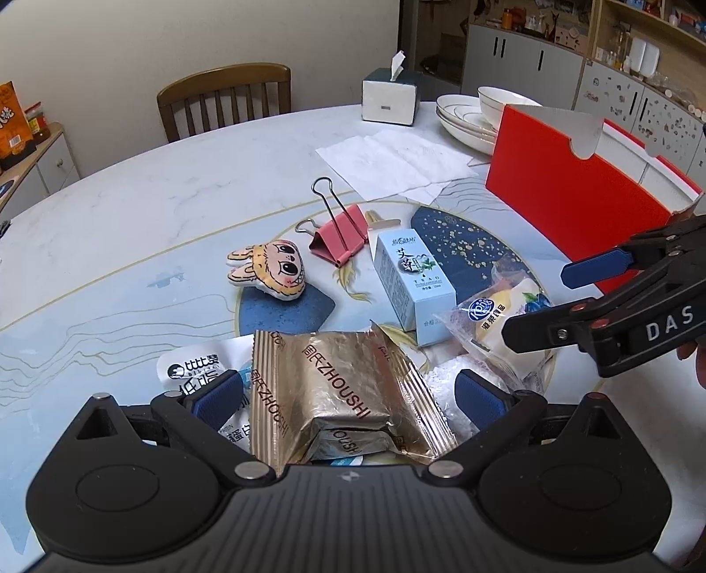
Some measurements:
[request] Let me know the depth of pixel 596,150. Answer in m. Number only.
[reply] 0.406
[request] Estimate how far from the lens pixel 457,86 is. Answer in m. Number only.
[reply] 2.250
[request] How far from the camera would you say pixel 535,255 is? Answer in m. Number only.
[reply] 0.285
